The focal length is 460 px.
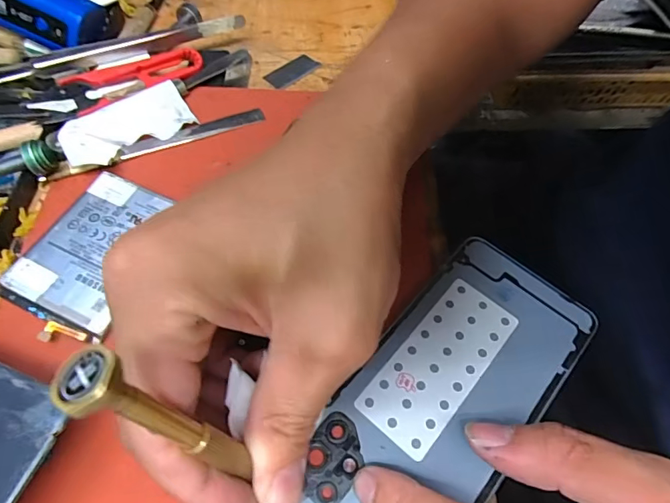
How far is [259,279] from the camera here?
126mm

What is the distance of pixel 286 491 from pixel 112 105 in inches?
9.06

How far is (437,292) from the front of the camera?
8.75 inches

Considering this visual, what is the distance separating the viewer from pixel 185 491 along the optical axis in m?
0.127

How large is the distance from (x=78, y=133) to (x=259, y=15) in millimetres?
169

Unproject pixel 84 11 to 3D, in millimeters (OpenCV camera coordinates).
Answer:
(-155, -148, 286)

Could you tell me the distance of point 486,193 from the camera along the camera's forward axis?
396 mm

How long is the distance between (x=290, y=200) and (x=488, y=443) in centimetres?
11.4

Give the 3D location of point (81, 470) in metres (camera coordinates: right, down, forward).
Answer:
(-0.097, 0.084, 0.177)

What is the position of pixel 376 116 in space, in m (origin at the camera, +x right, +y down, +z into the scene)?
(0.014, -0.044, 0.152)

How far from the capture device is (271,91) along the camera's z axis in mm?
296

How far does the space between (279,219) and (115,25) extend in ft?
0.954

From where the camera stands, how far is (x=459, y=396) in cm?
19.6

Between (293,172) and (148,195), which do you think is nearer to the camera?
(293,172)

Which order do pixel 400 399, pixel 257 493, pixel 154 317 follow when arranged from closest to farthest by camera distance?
pixel 154 317
pixel 257 493
pixel 400 399

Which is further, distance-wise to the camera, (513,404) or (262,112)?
(262,112)

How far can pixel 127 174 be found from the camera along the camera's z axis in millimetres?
254

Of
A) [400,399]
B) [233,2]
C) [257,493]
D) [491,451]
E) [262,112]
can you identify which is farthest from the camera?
[233,2]

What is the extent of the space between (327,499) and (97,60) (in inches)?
10.92

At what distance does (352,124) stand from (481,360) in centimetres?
12.1

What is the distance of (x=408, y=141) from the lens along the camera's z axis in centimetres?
15.7

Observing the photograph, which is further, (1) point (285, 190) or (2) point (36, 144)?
(2) point (36, 144)

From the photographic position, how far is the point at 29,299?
0.210 meters
